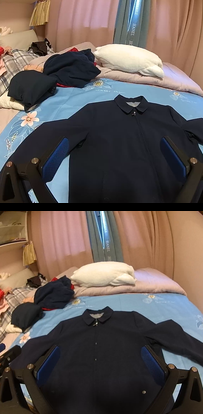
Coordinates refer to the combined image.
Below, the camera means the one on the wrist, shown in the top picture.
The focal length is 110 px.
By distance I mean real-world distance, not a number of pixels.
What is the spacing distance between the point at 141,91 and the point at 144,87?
7.1cm

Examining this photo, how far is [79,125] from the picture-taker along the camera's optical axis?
37.1cm

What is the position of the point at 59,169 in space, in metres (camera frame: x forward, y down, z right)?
(0.253, 0.189, -0.127)

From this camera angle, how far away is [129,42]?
120.0 cm

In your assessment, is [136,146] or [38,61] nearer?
[136,146]

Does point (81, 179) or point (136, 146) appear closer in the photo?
point (81, 179)

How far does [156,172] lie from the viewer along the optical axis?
0.236 m

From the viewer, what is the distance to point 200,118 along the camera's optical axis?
13.86 inches

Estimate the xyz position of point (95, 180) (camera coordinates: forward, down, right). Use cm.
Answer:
(23.0, 20.4, -2.2)

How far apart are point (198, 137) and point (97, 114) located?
44.2 cm

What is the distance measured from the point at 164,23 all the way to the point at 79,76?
1263mm

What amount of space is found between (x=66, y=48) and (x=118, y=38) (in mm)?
697

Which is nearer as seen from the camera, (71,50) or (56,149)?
(56,149)

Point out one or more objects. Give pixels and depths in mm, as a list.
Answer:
- folded dark garment (30,86): 441 mm
- blue floral bedsheet (80,98): 549 mm
- folded lilac quilt (177,77): 765 mm
- white pillow (129,60): 682 mm

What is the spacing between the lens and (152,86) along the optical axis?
2.345 ft

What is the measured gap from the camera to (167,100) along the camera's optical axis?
0.578 metres

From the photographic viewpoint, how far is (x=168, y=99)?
1.938ft

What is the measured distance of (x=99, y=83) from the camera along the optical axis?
2.272 feet
